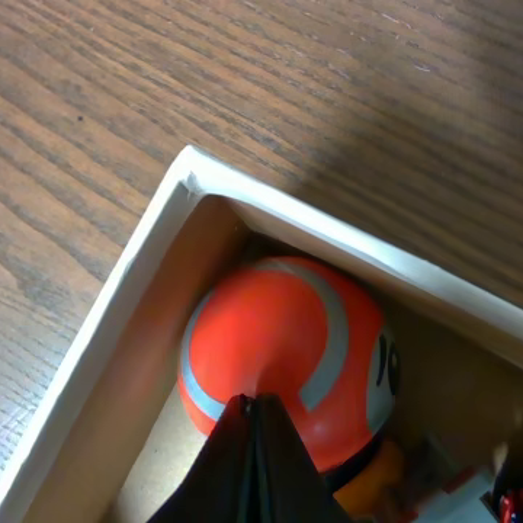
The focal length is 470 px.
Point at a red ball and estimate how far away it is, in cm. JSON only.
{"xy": [289, 339], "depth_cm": 10.2}
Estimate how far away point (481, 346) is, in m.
0.16
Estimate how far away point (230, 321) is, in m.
0.11
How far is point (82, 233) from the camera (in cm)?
17.6
